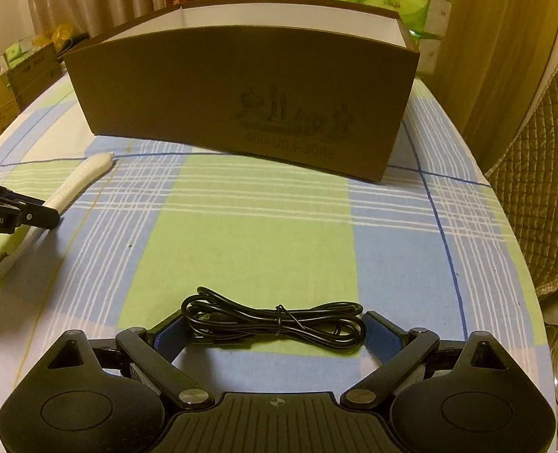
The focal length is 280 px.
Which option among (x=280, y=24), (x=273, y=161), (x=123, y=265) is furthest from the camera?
(x=280, y=24)

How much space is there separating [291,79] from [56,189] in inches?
10.26

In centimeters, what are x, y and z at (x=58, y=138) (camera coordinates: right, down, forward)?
(-31.2, -13.3, 30.0)

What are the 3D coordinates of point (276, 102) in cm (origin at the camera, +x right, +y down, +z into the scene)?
(-0.2, -9.3, 20.0)

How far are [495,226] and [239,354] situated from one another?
0.239 m

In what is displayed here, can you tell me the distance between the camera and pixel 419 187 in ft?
0.761

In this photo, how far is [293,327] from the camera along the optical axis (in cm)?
13.4

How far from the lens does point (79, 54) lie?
195mm

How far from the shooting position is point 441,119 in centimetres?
31.5

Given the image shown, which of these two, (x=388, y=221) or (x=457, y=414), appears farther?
(x=388, y=221)

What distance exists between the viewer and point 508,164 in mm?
578

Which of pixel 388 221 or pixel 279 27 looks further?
pixel 388 221

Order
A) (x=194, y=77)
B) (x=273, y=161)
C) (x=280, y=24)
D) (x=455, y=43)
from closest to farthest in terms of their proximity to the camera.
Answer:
(x=194, y=77), (x=273, y=161), (x=280, y=24), (x=455, y=43)

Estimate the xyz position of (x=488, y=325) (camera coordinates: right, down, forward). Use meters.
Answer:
(0.145, 0.065, 0.148)

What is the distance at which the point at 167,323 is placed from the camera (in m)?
0.106

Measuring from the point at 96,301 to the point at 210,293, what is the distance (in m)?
0.099

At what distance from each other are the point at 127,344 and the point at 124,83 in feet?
0.808

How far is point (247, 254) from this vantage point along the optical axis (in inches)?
7.34

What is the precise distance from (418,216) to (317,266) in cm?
9.9

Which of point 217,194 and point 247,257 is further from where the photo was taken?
point 217,194

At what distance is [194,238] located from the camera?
7.65 inches

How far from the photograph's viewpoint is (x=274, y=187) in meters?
0.227

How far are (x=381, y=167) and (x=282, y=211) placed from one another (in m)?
0.087
